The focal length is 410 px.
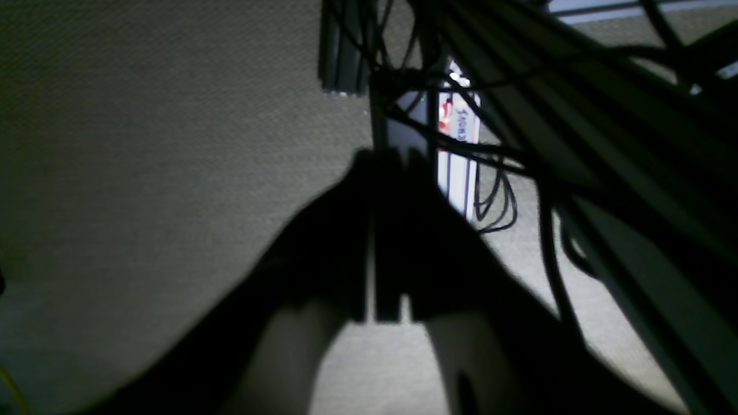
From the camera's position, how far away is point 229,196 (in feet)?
2.372

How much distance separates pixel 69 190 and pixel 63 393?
2.310 feet

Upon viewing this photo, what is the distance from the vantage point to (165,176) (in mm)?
700

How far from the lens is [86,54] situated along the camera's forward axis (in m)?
0.582

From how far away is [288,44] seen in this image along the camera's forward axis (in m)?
0.574

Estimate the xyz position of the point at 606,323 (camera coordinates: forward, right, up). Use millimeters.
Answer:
(983, 598, -293)

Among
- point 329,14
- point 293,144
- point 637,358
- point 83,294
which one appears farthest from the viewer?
point 637,358

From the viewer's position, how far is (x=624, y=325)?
3.260ft

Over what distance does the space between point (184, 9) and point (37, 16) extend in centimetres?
19.6

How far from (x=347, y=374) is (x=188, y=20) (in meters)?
0.892

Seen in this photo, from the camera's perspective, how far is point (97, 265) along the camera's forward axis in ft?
2.690

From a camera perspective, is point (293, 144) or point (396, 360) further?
point (396, 360)

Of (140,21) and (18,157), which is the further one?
(18,157)

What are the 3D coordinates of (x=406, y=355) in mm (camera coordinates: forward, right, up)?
(1031, 98, -379)

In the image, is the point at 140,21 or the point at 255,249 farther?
the point at 255,249

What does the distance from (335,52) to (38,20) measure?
39.5 cm

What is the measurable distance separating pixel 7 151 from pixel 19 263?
0.864 feet

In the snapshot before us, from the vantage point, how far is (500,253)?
2.694 feet

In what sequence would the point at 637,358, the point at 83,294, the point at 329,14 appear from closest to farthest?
the point at 329,14 → the point at 83,294 → the point at 637,358

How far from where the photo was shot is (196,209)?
74.0cm

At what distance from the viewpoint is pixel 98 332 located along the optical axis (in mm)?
943

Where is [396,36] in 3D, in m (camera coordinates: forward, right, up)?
(0.593, 0.042, 0.249)

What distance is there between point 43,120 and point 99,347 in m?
0.590
